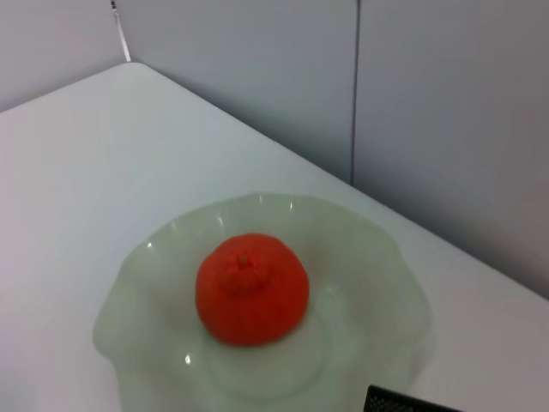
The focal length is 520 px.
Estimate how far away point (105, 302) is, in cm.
34.8
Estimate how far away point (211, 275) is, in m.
0.357
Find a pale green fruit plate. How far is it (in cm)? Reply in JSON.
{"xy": [369, 257], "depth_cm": 41.3}
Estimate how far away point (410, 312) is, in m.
0.389
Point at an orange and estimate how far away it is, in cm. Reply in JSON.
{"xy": [251, 287], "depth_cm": 34.2}
